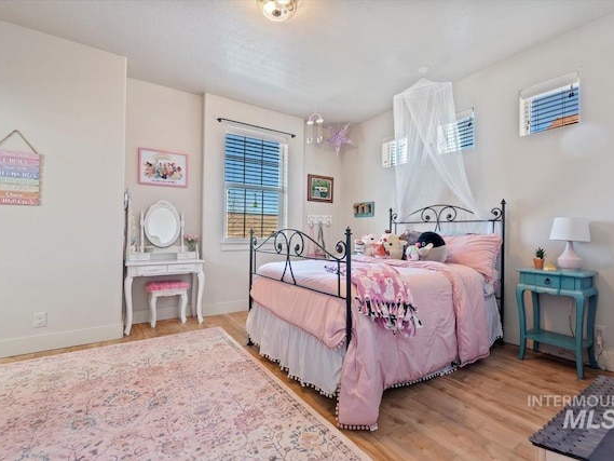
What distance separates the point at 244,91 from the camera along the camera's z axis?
3.95 m

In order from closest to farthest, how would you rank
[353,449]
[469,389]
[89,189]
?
1. [353,449]
2. [469,389]
3. [89,189]

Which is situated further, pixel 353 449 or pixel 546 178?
pixel 546 178

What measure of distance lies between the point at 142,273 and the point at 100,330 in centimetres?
67

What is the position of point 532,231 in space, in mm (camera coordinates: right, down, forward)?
(2180, 10, 2875)

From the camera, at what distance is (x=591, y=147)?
8.26 feet

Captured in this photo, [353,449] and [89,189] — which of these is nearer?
[353,449]

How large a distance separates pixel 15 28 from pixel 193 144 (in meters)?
1.84

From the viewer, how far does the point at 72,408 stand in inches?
75.7

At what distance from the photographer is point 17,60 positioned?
283 centimetres

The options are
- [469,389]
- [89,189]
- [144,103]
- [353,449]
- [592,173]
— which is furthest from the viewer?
[144,103]

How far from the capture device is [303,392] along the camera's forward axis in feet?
6.90

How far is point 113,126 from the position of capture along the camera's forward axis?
3.23m

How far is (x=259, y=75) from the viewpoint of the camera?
11.5ft

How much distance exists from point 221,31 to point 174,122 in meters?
1.62

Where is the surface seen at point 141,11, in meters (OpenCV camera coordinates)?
(-1.36, -1.81, 2.55)

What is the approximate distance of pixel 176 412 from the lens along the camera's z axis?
1.86m

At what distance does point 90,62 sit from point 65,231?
5.62 feet

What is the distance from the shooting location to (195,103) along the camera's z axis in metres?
4.14

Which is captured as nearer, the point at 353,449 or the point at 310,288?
the point at 353,449

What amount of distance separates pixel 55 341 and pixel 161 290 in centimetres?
99

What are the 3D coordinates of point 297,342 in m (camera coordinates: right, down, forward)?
(-0.07, 0.83, 2.26)

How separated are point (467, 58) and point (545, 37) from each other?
640 millimetres
